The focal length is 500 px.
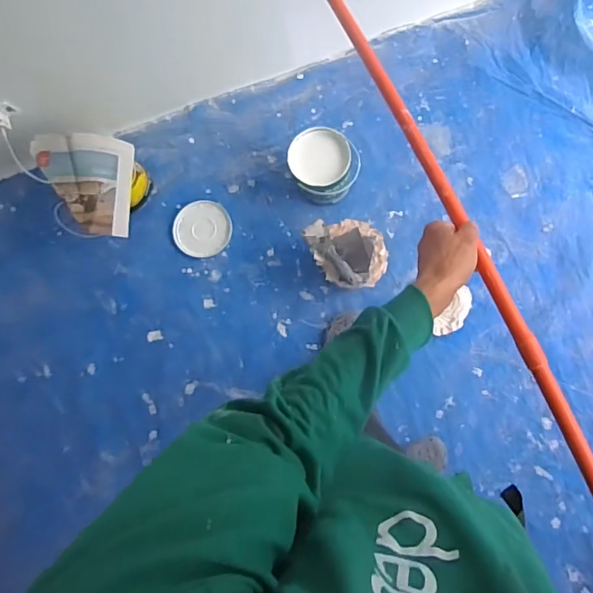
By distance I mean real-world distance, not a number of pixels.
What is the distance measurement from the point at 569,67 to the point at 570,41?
78 millimetres

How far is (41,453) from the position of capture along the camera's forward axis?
147.5cm

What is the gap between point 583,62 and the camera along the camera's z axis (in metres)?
1.37

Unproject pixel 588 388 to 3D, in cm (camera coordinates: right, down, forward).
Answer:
(82.2, 24.6, 133.9)

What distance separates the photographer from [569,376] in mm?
1351

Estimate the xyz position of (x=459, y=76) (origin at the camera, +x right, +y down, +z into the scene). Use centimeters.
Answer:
(51.9, -70.4, 144.4)

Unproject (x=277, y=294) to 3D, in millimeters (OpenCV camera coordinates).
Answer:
(-42, -23, 1479)

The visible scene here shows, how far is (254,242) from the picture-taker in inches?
59.10

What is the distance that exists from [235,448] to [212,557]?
0.13 metres

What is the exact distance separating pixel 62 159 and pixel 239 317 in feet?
2.03

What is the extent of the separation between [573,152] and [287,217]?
0.89 m

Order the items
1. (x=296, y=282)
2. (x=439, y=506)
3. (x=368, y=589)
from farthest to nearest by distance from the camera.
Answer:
(x=296, y=282) > (x=439, y=506) > (x=368, y=589)

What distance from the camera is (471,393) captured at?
1.39 m

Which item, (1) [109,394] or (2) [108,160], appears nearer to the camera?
(2) [108,160]

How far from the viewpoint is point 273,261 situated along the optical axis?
1.49 meters

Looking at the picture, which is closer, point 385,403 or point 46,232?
point 385,403

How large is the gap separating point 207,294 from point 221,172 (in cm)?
37.7

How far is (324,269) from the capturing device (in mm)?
1265

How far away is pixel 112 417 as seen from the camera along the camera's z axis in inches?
58.86

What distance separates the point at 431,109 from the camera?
1452mm

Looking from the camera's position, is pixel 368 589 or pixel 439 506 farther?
pixel 439 506

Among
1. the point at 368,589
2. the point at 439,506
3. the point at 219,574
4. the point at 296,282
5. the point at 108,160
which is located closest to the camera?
the point at 219,574

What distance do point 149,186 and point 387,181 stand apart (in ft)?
2.37
